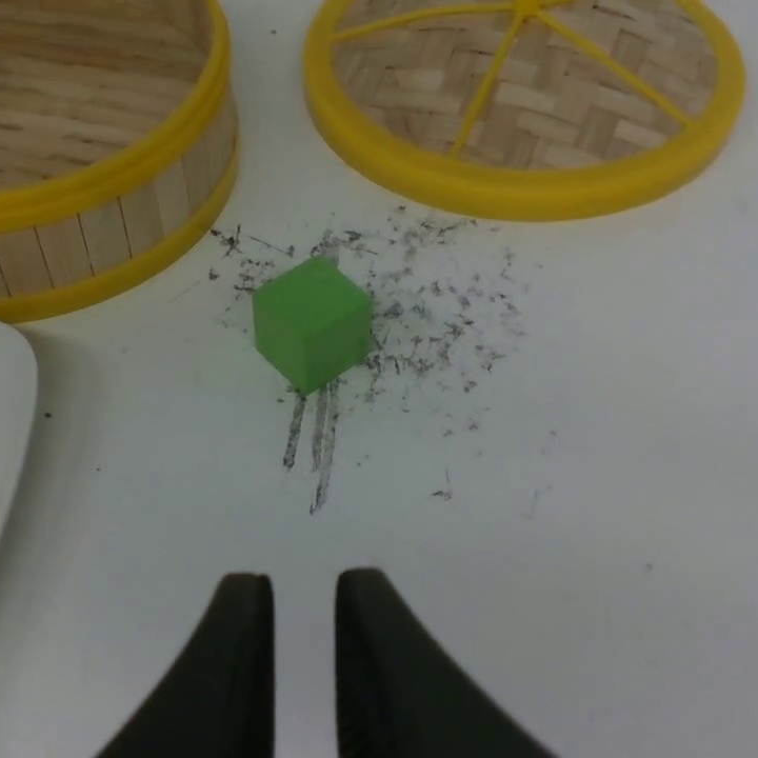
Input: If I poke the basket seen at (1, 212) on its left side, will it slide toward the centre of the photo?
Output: Yes.
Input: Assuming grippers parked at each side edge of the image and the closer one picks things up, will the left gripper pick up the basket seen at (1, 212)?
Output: Yes.
